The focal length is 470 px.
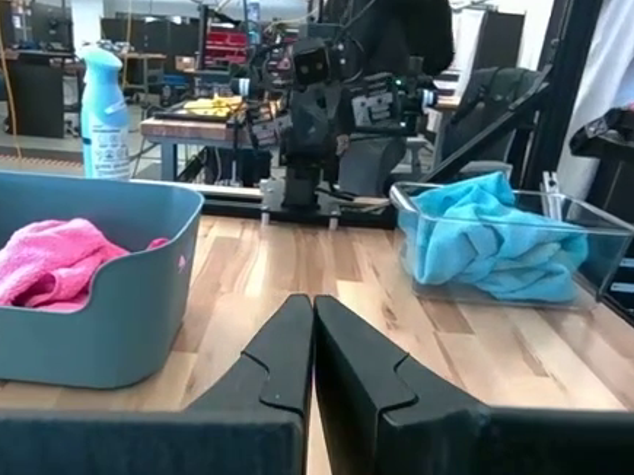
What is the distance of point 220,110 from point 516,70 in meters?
1.42

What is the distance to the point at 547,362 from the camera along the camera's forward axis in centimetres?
45.8

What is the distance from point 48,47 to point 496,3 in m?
4.66

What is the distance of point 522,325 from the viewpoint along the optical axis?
51.9 centimetres

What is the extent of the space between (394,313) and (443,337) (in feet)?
0.19

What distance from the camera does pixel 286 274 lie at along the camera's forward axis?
1.892ft

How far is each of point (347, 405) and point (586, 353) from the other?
0.48 m

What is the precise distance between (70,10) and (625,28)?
5055mm

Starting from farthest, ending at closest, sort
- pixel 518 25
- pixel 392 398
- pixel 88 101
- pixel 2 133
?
pixel 2 133, pixel 518 25, pixel 88 101, pixel 392 398

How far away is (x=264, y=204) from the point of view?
76.1 cm

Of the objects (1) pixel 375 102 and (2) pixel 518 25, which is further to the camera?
(2) pixel 518 25

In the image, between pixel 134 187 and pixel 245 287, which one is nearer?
pixel 134 187

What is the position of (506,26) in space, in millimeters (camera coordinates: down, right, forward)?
(-1873, 1672, 4338)

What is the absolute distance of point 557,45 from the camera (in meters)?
0.70

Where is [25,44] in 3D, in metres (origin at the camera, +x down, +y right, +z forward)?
(-2.105, -3.167, 4.818)

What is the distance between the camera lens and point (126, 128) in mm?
616

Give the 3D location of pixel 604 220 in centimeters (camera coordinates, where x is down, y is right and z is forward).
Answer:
(-1.9, 33.0, 57.5)

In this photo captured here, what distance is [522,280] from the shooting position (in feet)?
1.81

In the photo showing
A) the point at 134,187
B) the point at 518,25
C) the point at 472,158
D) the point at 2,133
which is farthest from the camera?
the point at 2,133

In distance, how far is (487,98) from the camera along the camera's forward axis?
2428 millimetres

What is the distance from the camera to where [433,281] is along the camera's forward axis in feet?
1.81

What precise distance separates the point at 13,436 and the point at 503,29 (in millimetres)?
4992

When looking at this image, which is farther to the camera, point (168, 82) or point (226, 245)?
point (168, 82)
